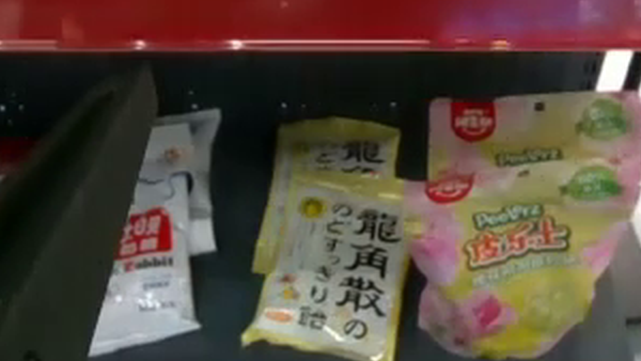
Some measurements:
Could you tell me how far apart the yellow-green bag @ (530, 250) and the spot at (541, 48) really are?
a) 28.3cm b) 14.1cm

a

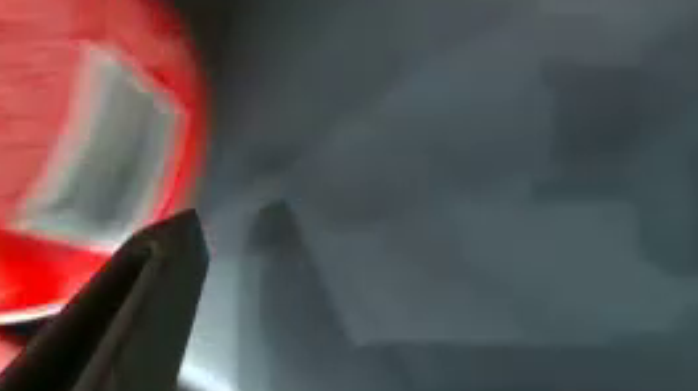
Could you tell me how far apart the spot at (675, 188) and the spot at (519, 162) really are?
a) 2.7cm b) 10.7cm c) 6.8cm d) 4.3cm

a

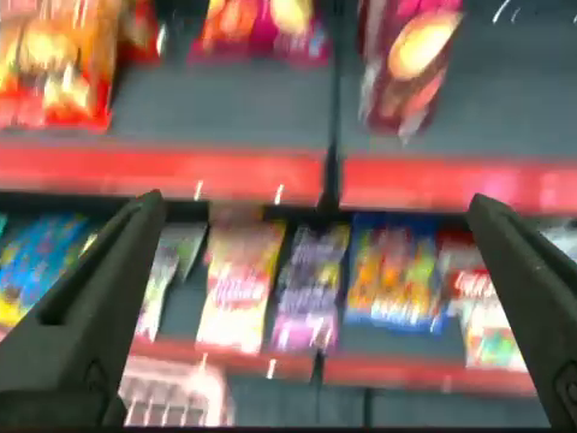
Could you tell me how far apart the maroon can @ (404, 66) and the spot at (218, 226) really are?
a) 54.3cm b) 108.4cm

a

